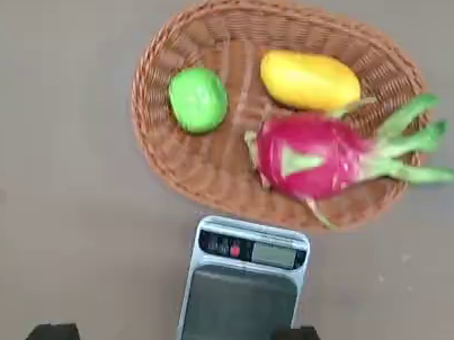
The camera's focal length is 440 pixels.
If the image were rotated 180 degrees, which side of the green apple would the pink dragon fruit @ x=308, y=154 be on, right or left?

left

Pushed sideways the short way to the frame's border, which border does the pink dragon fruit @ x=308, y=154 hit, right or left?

right

